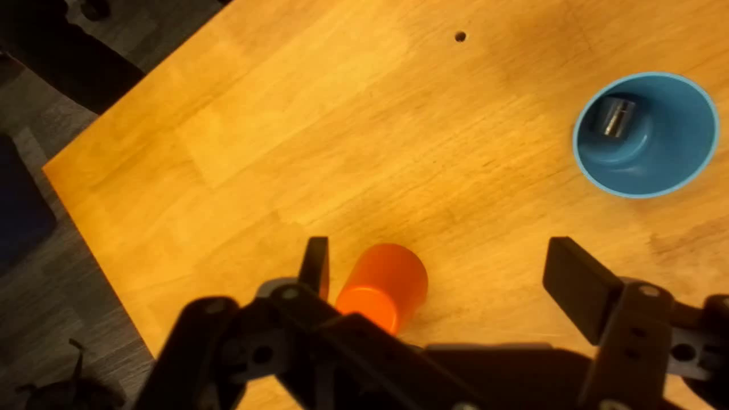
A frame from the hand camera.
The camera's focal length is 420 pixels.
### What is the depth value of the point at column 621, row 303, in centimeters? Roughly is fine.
The depth is 11 centimeters.

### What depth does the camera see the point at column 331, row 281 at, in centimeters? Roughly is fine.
Maybe 46 centimeters.

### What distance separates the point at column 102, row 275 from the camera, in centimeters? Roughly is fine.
Around 168 centimeters.

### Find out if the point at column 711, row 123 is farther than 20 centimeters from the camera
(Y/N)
Y

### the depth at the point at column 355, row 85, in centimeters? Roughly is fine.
Roughly 40 centimeters from the viewpoint.

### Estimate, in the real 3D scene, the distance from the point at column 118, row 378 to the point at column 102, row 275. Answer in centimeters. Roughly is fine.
Around 46 centimeters.

